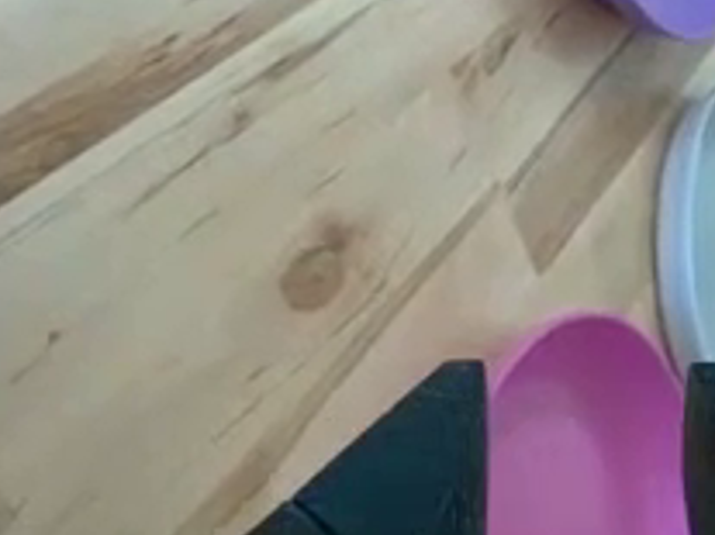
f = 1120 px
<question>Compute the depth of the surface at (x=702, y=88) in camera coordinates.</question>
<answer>roughly 55.3 centimetres</answer>
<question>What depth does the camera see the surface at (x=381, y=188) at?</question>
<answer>roughly 34.9 centimetres</answer>
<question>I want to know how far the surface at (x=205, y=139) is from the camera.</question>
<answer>roughly 29.6 centimetres</answer>
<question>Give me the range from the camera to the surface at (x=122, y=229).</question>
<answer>roughly 27.4 centimetres</answer>
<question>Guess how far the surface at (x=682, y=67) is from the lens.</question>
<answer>roughly 53.1 centimetres</answer>
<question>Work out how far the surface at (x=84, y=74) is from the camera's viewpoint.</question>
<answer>roughly 26.8 centimetres</answer>
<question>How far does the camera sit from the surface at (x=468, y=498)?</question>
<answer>roughly 8.0 centimetres</answer>
